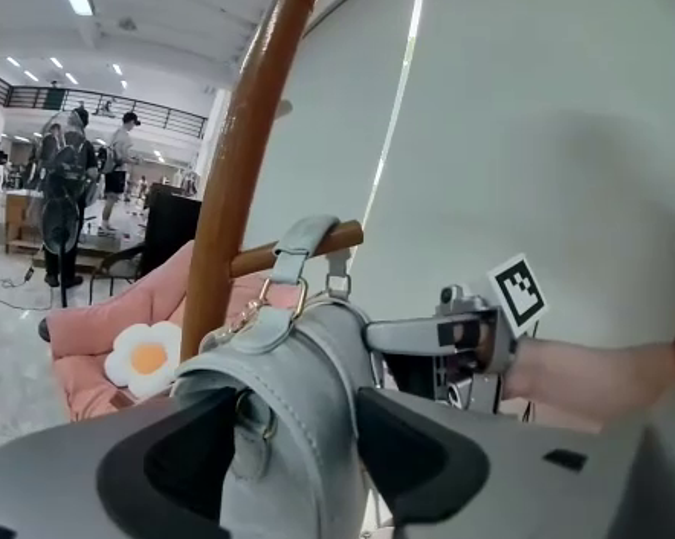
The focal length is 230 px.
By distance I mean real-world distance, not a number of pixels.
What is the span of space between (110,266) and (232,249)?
5.969ft

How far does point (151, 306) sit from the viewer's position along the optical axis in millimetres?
750

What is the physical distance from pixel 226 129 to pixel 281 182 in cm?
120.1

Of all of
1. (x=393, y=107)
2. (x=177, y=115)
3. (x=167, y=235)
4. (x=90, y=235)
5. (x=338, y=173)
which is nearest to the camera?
(x=393, y=107)

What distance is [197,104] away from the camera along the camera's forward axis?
466.7cm

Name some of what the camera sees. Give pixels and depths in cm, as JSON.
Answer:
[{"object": "wooden coat rack", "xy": [246, 151], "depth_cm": 12.8}]

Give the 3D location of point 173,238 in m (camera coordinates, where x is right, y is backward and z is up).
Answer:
(-0.945, -1.127, 0.190)

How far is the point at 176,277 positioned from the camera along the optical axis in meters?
0.829

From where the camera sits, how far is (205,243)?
0.442 ft

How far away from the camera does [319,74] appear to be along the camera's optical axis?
109.9 cm

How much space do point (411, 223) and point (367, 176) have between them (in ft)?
0.831

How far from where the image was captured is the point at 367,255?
27.51 inches

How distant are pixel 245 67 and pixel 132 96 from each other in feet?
22.375

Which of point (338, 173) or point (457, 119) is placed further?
point (338, 173)

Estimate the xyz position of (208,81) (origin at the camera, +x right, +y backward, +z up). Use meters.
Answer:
(-1.545, -2.219, 2.486)

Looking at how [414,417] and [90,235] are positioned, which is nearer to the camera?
[414,417]

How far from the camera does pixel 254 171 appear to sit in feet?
0.445

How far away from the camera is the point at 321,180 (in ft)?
3.089
